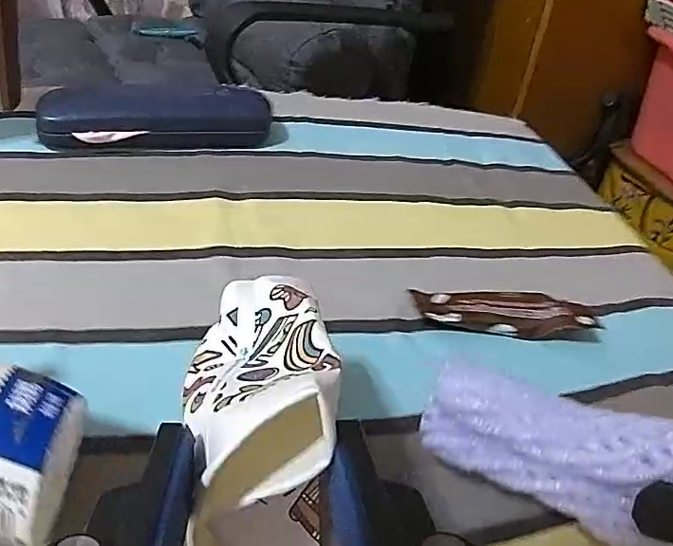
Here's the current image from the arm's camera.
### If I'm looking through this camera, how far away is the spot at pixel (93, 417)? Tell me briefly.
Roughly 0.182 m from the viewpoint.

### Find the distance between the spot at pixel (212, 54) and the camera. Tell me briefly.
The depth is 0.430 m.

### depth from camera for the spot at pixel (20, 134)
Tell me briefly.
0.322 m from the camera.

### What distance is there between the spot at pixel (20, 134) and the spot at pixel (40, 125)? Tell me briefly.
0.026 m or so.

### Find the depth of the spot at pixel (181, 224). Tell me briefly.
It's 0.279 m away.

### Compute the depth of the spot at pixel (99, 5) in camera coordinates. Tell me briefly.
Close to 0.774 m.

### Depth of the spot at pixel (40, 125) from the viewer? Tell me briefly.
0.309 m from the camera.

